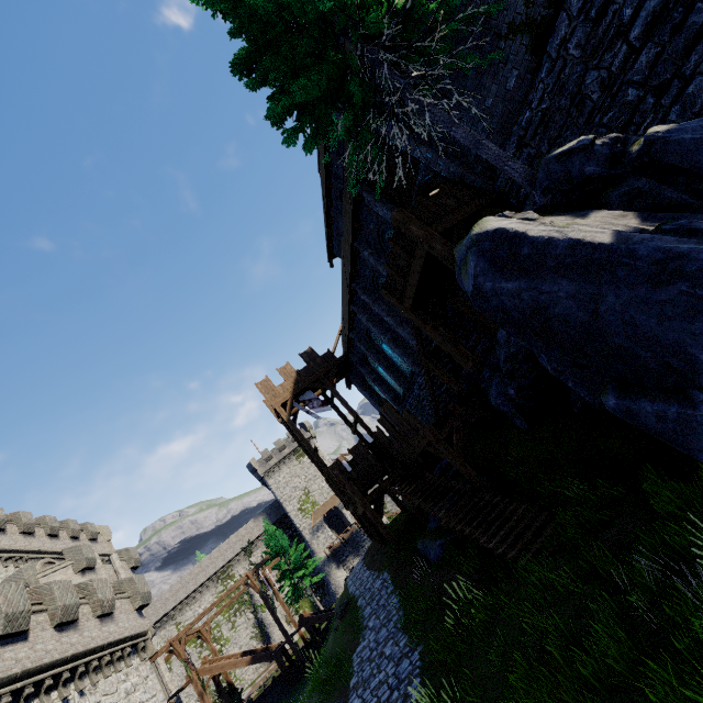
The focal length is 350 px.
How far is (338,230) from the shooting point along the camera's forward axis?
24.6m

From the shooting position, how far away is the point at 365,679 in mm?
10891

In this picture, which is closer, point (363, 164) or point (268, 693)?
point (363, 164)

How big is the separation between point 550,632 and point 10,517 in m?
39.5

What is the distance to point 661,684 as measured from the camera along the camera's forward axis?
4258 millimetres

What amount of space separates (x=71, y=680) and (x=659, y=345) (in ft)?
76.6

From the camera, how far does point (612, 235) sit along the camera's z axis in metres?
4.27

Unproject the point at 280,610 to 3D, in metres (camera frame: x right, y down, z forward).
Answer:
(-9.79, 35.76, 48.59)

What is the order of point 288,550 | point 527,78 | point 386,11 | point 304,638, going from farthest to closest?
point 288,550 > point 304,638 > point 527,78 > point 386,11

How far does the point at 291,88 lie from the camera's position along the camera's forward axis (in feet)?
24.6

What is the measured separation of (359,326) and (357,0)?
57.9 feet

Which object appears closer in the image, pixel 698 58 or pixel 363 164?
pixel 698 58

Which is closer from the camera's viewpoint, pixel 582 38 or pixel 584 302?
pixel 584 302

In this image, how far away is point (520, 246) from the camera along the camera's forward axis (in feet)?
16.6

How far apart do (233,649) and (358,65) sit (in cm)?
6171

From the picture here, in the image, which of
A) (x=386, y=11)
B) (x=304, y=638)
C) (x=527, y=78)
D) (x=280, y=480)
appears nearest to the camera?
(x=386, y=11)

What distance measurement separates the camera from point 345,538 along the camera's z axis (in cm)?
5122

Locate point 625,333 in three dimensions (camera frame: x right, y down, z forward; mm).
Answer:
(3557, -235, 4562)

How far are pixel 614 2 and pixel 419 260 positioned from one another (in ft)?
19.1

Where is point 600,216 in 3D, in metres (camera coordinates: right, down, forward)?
(3.60, -1.95, 5.08)

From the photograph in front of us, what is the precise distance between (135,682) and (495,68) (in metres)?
29.6

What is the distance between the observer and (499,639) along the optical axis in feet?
25.7

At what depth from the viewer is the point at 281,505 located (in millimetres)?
52938
